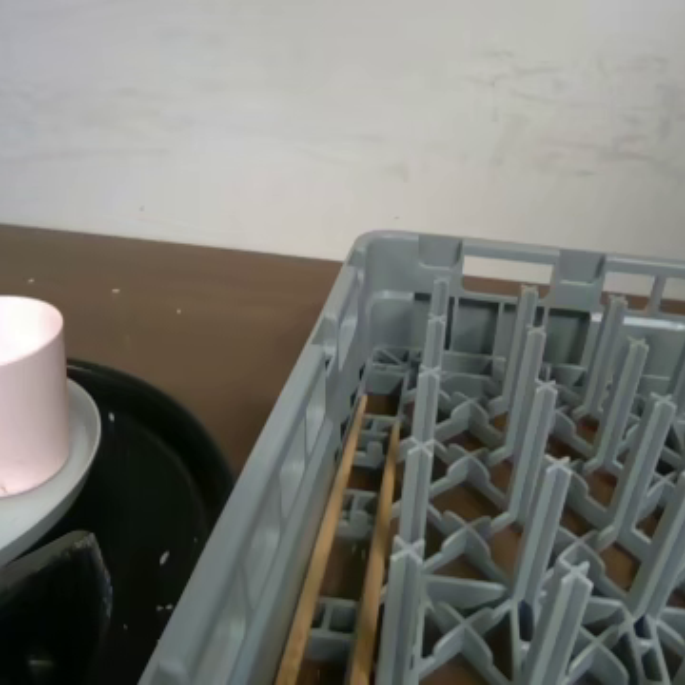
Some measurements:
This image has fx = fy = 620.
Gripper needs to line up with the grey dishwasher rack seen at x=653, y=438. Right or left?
Right
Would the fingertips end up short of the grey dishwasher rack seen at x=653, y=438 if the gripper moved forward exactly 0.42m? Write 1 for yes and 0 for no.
0
